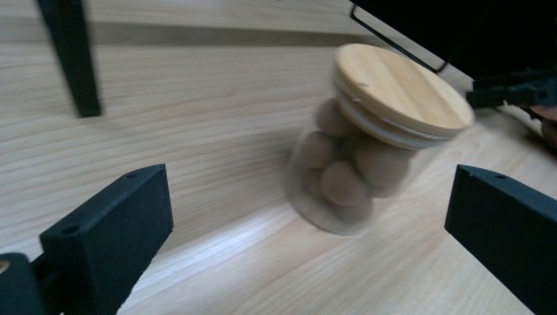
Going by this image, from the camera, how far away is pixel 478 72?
0.555 meters

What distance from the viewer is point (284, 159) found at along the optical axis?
0.253 meters

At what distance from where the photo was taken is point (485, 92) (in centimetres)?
44.1

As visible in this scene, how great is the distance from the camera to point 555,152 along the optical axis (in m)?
0.458

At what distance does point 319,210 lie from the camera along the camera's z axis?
202 millimetres

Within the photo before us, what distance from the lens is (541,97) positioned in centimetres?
39.9
